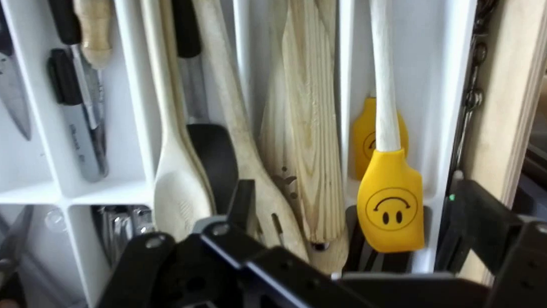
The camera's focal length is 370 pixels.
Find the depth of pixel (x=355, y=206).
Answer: About 15.3in.
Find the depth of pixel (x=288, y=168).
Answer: About 13.8in.
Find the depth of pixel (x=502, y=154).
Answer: About 11.8in.
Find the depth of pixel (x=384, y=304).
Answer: About 3.4in.
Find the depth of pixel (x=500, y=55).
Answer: About 11.8in.
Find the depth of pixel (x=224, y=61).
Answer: About 12.6in.
